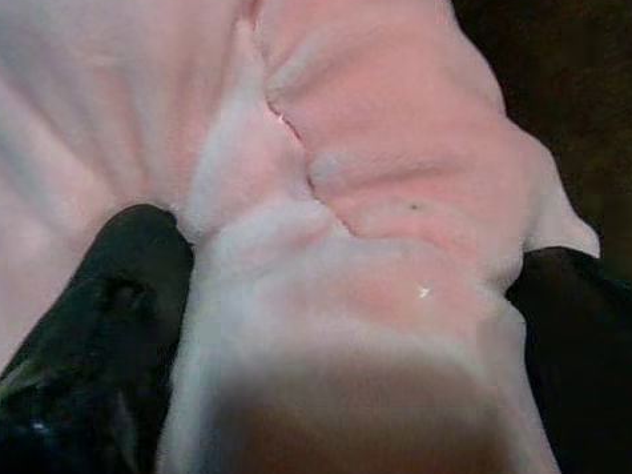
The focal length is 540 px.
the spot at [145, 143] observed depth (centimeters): 9
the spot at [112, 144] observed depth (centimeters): 9
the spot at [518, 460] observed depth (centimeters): 7
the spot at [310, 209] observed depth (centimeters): 8
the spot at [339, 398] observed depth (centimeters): 6
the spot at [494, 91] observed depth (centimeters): 10
